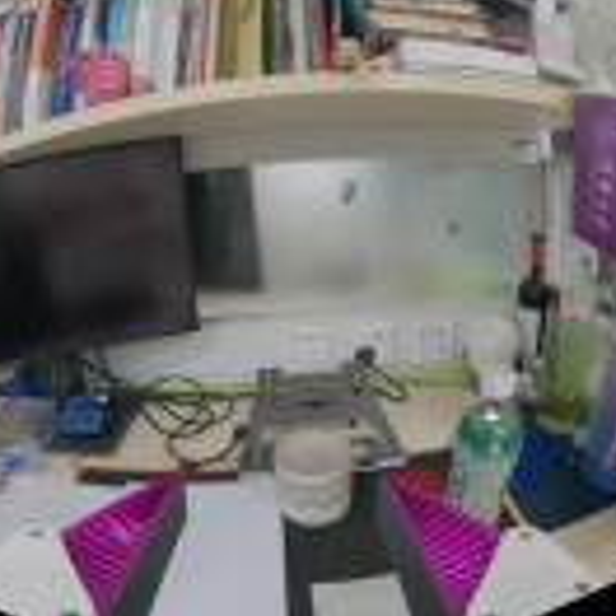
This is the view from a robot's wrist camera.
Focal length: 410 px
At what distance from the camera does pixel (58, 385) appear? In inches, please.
25.8
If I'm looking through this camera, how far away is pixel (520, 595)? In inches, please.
2.6
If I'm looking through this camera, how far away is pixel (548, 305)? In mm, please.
616
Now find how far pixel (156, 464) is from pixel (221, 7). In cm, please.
63.1
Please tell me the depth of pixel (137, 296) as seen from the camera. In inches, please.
24.0
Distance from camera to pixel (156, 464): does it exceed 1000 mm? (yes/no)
no
